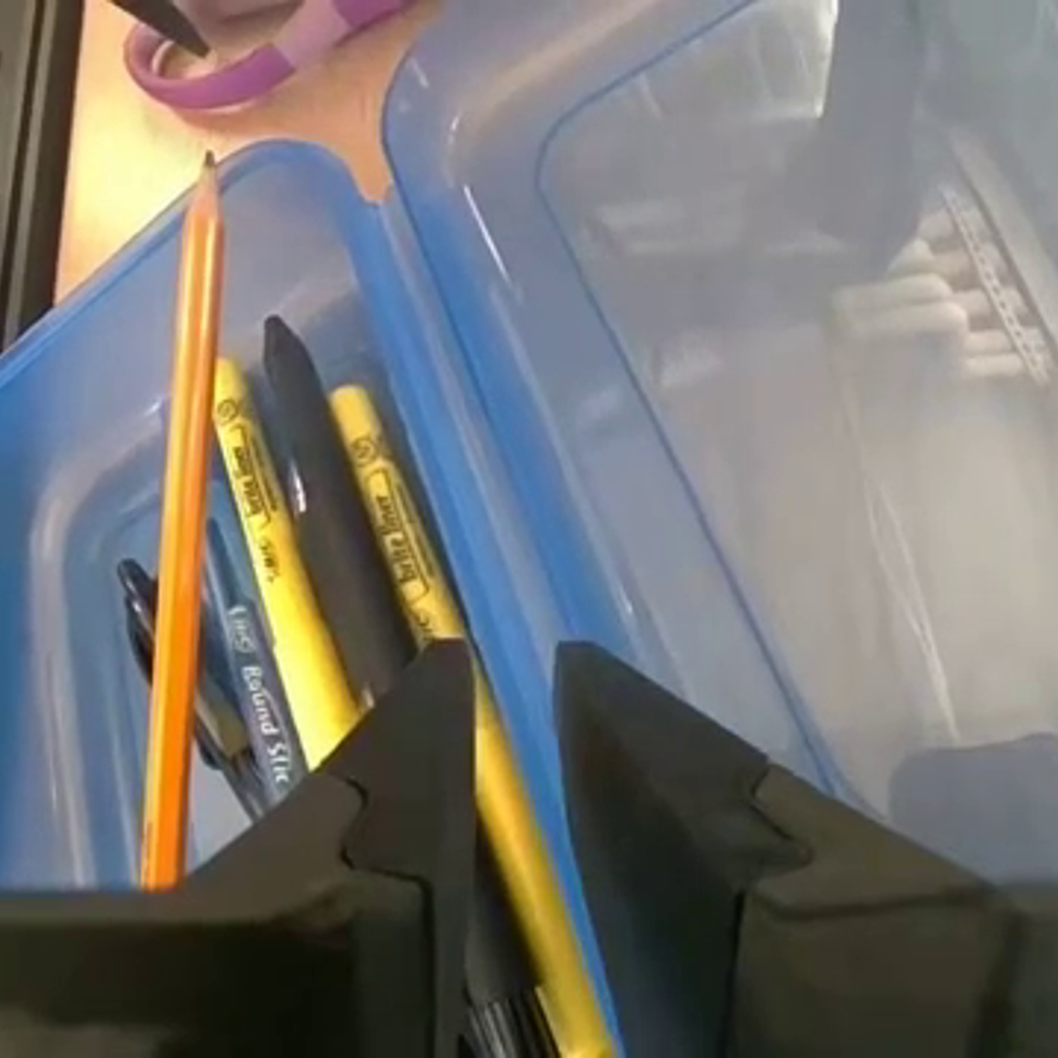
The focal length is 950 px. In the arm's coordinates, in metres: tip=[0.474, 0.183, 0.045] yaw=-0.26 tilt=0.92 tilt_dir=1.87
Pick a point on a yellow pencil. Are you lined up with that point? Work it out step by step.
Yellow pencil: pixel (430, 606)
Where the gripper would land if lowered vertically: (678, 742)
Error right in the image ≈ -0.037 m
Error up in the image ≈ 0.024 m
Image right, in the arm's axes = (cos(yaw), sin(yaw)) = (cos(-0.26), sin(-0.26)) = (0.966, -0.257)
Image up, in the arm's axes = (-sin(yaw), cos(yaw)) = (0.257, 0.966)
Move = error right * image right + error up * image up = -0.037 * (0.966, -0.257) + 0.024 * (0.257, 0.966) = (-0.030, 0.033) m
Target = tip + move = (0.474, 0.183) + (-0.030, 0.033) = (0.444, 0.216) m
Distance to move = sqrt((-0.030)^2 + 0.033^2) = 0.045 m
Lined up (within 0.02 m)? 0.045 >= 0.02, so no
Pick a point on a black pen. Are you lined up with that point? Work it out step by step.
Black pen: pixel (354, 586)
Where the gripper would land if lowered vertically: (678, 742)
Error right in the image ≈ -0.049 m
Error up in the image ≈ 0.029 m
Image right, in the arm's axes = (cos(yaw), sin(yaw)) = (cos(-0.26), sin(-0.26)) = (0.966, -0.257)
Image up, in the arm's axes = (-sin(yaw), cos(yaw)) = (0.257, 0.966)
Move = error right * image right + error up * image up = -0.049 * (0.966, -0.257) + 0.029 * (0.257, 0.966) = (-0.040, 0.041) m
Target = tip + move = (0.474, 0.183) + (-0.040, 0.041) = (0.434, 0.224) m
Distance to move = sqrt((-0.040)^2 + 0.041^2) = 0.057 m
Lined up (within 0.02 m)? 0.057 >= 0.02, so no
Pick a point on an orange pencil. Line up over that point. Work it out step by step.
Orange pencil: pixel (201, 239)
Where the gripper would land if lowered vertically: (678, 742)
Error right in the image ≈ -0.069 m
Error up in the image ≈ 0.096 m
Image right, in the arm's axes = (cos(yaw), sin(yaw)) = (cos(-0.26), sin(-0.26)) = (0.966, -0.257)
Image up, in the arm's axes = (-sin(yaw), cos(yaw)) = (0.257, 0.966)
Move = error right * image right + error up * image up = -0.069 * (0.966, -0.257) + 0.096 * (0.257, 0.966) = (-0.042, 0.110) m
Target = tip + move = (0.474, 0.183) + (-0.042, 0.110) = (0.432, 0.293) m
Distance to move = sqrt((-0.042)^2 + 0.110^2) = 0.118 m
Lined up before the move (within 0.02 m)? 0.118 >= 0.02, so no
